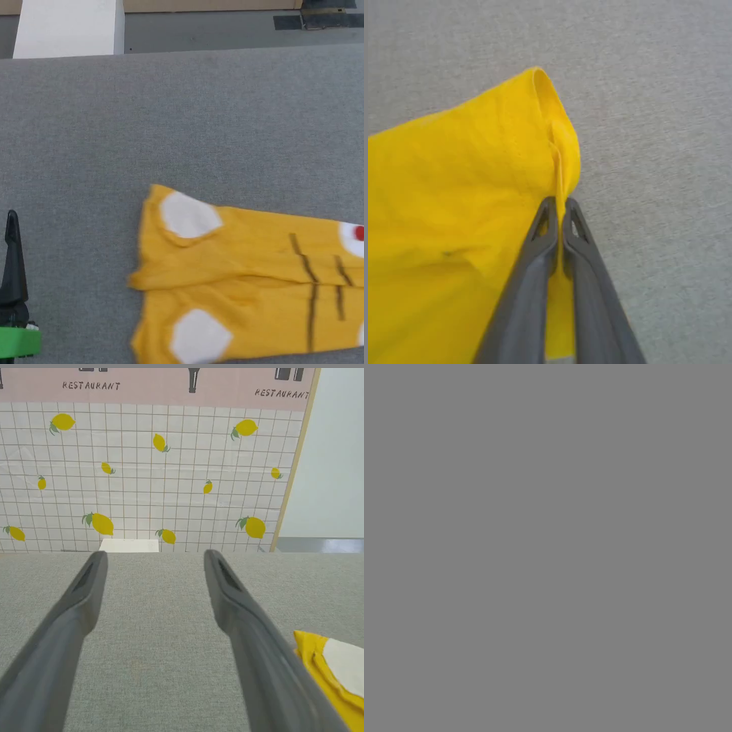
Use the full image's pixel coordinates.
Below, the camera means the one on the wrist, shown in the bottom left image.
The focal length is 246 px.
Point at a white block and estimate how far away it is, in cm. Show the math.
Position in the image: (129, 545)
Opposite edges: (100, 545), (158, 545)
Span in pixels = 158 - 100 = 58 px
Real span ≈ 21.8 cm
Distance from the camera = focal length × real span / span in pixels = 246 × 21.8 / 58 = 92.5 cm
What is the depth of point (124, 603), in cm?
31.6
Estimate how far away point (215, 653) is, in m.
0.247
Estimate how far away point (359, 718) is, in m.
0.187
